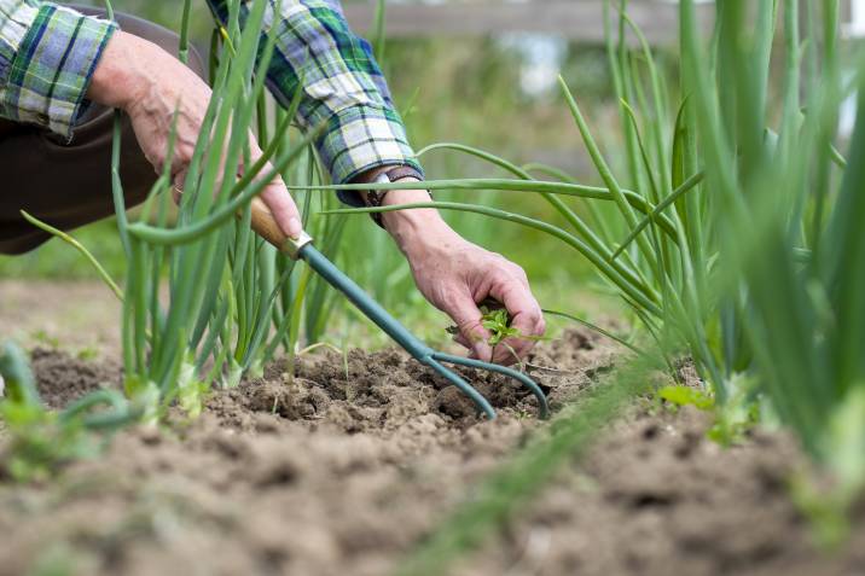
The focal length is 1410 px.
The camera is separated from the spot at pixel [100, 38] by 100.6 centimeters.
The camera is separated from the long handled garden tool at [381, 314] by 99.7 centimeters.
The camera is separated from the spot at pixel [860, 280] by 70.9 centimeters.
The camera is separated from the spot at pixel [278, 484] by 72.7 centimeters.
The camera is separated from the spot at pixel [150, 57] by 100.4 centimeters.
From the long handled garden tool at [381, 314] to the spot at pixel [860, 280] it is 38.4 centimeters.
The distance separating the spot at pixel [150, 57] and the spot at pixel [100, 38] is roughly 3.9 centimeters.
